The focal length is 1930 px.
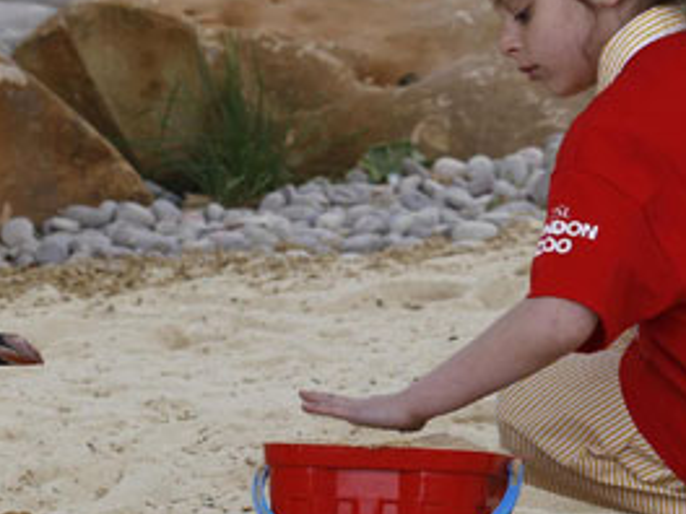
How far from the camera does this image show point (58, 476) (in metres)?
4.13

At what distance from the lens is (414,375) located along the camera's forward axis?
4.77m

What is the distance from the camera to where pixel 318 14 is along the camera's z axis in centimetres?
757

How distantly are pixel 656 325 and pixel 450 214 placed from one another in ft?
11.4

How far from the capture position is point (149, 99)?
7213 millimetres

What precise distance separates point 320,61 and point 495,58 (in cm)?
64

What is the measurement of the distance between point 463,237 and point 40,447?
6.92 ft

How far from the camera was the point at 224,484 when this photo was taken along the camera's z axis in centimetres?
405

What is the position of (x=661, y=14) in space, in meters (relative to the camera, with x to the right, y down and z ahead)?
(0.47, -0.36, 2.86)

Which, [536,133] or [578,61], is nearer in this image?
[578,61]

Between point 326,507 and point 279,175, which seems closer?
point 326,507

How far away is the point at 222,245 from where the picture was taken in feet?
20.4

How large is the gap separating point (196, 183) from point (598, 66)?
4174 mm

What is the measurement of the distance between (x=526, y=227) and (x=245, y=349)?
1.38 m

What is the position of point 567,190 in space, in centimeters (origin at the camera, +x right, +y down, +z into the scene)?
(31, -9, 267)

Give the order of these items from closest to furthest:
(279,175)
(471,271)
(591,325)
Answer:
(591,325), (471,271), (279,175)

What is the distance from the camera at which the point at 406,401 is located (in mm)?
2681

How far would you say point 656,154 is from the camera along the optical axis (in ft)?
8.79

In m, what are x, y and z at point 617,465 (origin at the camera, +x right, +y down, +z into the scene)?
(0.42, 0.32, 2.94)

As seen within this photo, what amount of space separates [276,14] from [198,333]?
2.55 meters

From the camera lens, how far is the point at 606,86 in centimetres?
284

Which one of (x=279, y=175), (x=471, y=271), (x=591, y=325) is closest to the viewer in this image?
(x=591, y=325)
